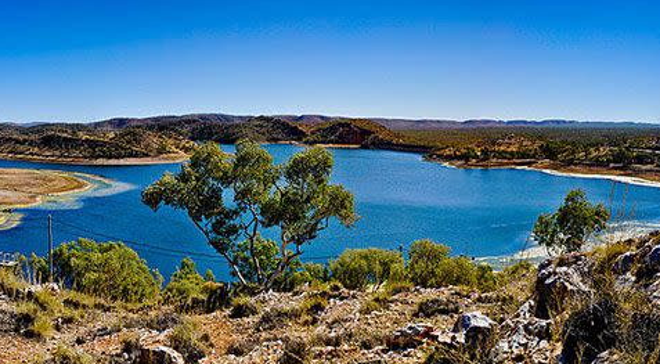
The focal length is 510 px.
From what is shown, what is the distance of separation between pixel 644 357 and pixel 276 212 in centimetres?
1351

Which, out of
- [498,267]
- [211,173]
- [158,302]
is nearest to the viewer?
[158,302]

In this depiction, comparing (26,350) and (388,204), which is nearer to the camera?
(26,350)

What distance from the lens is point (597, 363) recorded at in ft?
15.7

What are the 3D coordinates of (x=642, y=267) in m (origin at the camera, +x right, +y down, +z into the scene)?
(4.23, 1.16, 6.94)

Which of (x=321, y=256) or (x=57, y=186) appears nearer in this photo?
(x=321, y=256)

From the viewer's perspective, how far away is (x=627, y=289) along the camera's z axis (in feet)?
20.7

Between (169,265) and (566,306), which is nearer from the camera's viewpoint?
(566,306)

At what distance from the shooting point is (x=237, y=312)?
1110 centimetres

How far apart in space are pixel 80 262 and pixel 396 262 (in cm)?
1697

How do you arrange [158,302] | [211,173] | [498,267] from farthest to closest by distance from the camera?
[498,267] → [211,173] → [158,302]

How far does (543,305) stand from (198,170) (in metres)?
12.9

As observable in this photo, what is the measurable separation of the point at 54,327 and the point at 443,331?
7.48 metres

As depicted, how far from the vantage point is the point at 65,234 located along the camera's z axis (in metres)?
47.4

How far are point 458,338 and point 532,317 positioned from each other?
1.09 m

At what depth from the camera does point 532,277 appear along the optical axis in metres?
9.35

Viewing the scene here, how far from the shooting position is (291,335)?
8.92 m

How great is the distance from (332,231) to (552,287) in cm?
4168

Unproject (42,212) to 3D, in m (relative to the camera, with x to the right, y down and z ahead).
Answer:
(-32.75, 3.47, 57.55)

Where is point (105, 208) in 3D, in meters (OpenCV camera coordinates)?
(-26.93, 3.17, 60.82)

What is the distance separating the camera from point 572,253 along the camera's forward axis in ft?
28.8

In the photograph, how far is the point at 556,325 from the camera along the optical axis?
19.3 feet

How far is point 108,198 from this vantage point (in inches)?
2683
